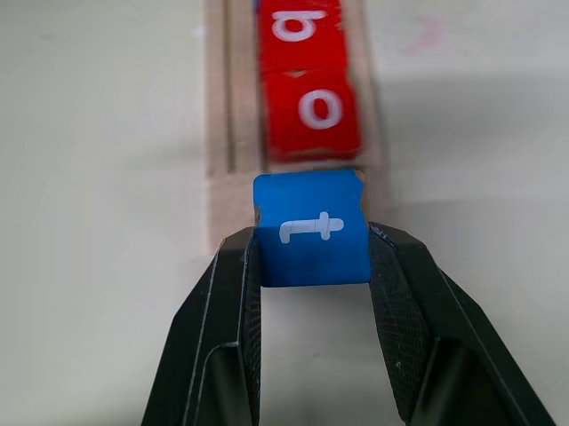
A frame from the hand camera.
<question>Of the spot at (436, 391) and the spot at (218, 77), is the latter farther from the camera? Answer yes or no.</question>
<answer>Yes</answer>
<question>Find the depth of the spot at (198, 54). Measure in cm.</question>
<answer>15.2 centimetres</answer>
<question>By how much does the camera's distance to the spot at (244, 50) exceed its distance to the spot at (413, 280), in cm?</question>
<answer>8.1 centimetres</answer>
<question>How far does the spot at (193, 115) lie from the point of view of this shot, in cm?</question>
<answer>14.7 centimetres</answer>
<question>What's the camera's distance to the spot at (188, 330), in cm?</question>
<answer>6.2 centimetres</answer>
